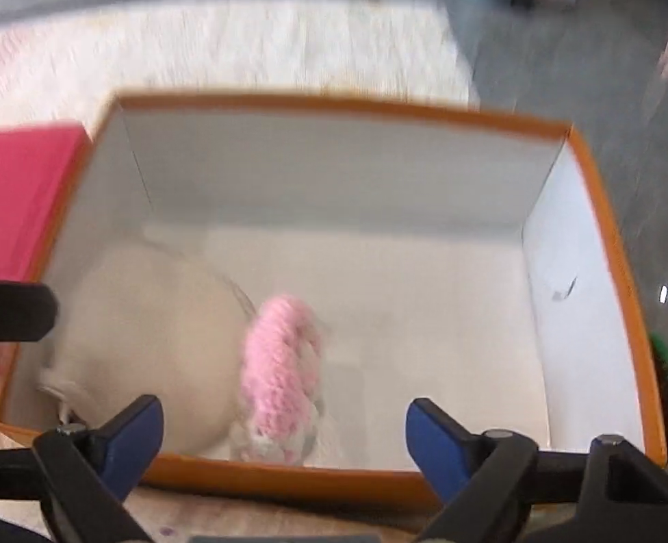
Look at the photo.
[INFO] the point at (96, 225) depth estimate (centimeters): 27
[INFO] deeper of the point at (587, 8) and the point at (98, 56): point at (587, 8)
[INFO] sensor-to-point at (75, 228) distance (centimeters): 25
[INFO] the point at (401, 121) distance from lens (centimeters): 30
